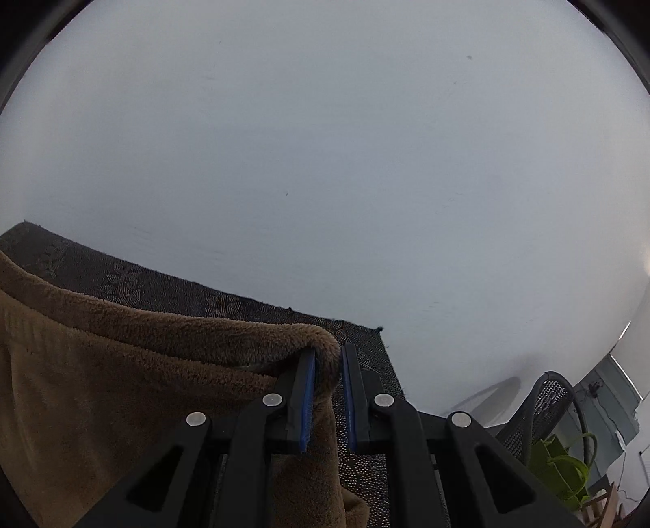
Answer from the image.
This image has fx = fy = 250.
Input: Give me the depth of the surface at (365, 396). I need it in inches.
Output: 3.2 in.
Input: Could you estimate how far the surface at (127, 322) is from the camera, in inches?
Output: 3.9 in.
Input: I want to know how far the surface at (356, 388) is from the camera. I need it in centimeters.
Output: 8.5 cm.
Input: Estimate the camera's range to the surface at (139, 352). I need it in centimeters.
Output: 9.9 cm.
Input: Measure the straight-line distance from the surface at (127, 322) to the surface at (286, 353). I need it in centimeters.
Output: 8.6 cm.
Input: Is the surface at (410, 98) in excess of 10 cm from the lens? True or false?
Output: True.
